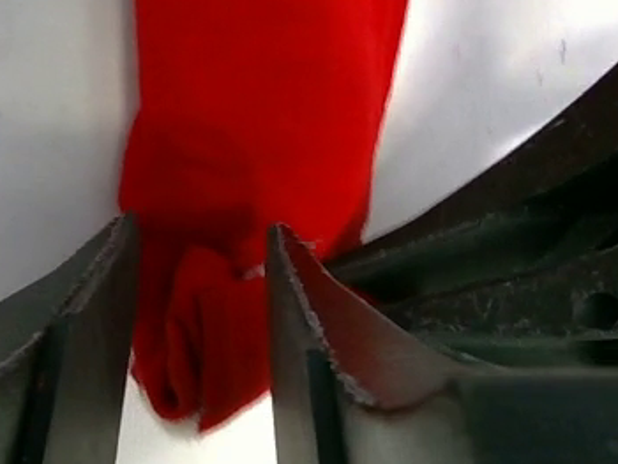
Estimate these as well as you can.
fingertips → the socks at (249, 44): 0.045 m.
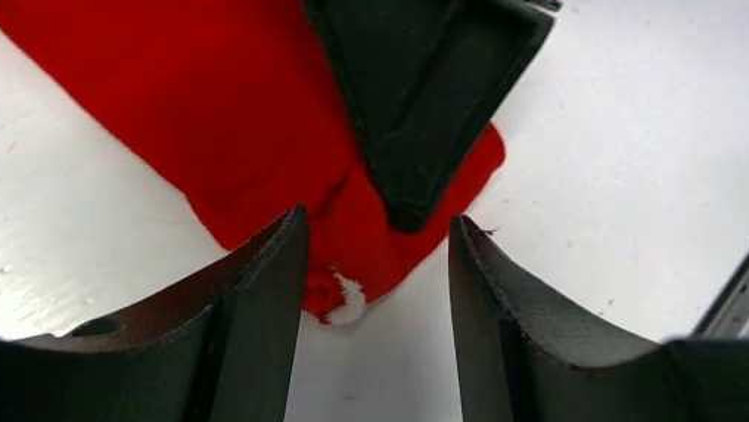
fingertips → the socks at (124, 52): 0.105 m.
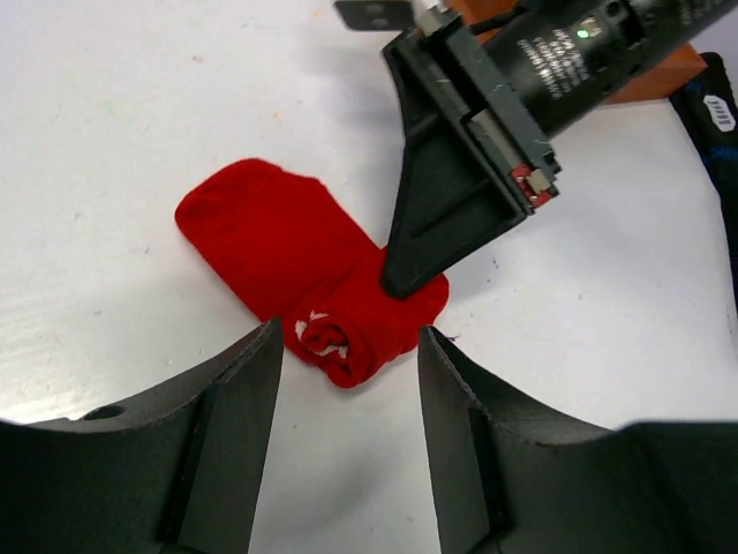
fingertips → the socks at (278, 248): 0.096 m.
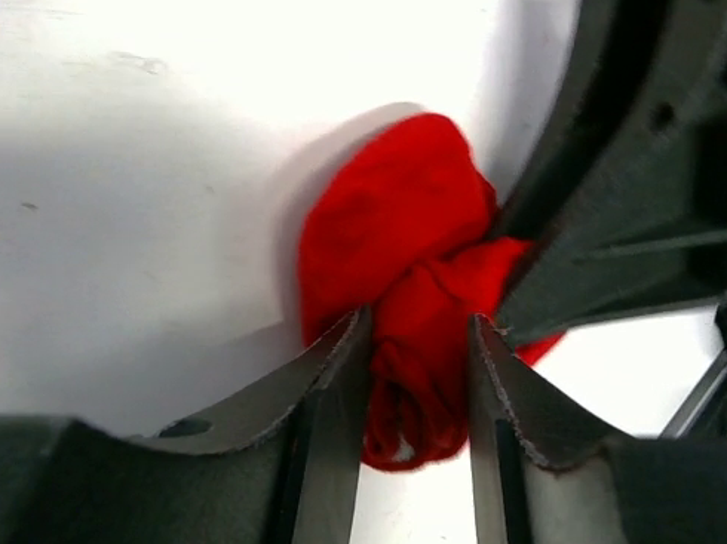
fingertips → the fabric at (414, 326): 0.003 m.
